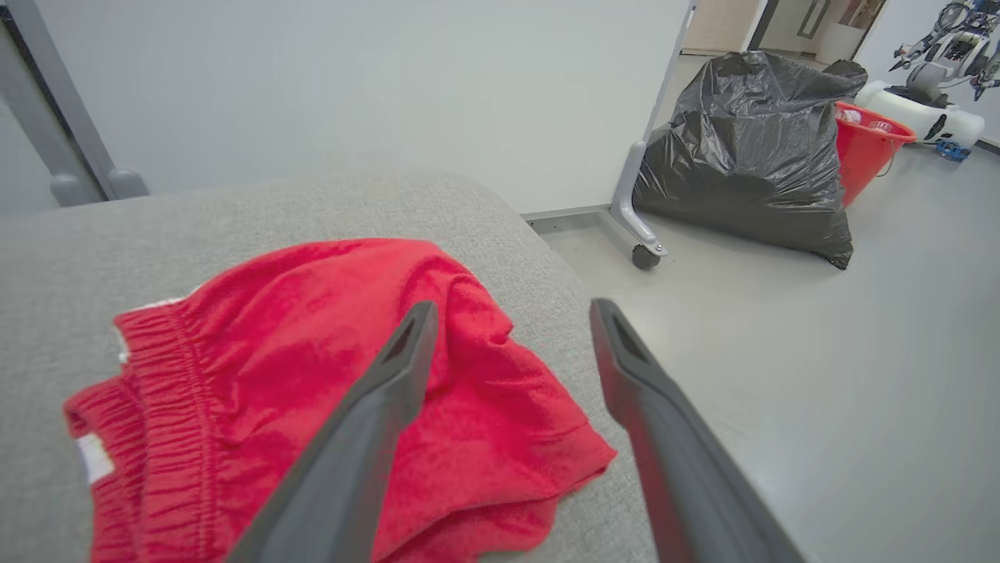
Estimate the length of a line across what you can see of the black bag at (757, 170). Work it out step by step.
Real size ≈ 44.3 cm
Opposite edges: (739, 234), (790, 60)
Size in the image = √((790 - 739)² + (234 - 60)²) = 181 px
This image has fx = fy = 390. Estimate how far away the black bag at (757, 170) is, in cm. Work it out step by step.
Depth = focal length × real size / size in the image = 390 × 44.3 / 181 = 95.5 cm
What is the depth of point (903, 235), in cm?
133.1
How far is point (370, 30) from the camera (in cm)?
56.7
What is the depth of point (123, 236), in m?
0.246
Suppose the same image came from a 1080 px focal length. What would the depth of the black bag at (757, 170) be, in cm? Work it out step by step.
Depth = focal length × real size / size in the image = 1080 × 44.3 / 181 = 264.3 cm
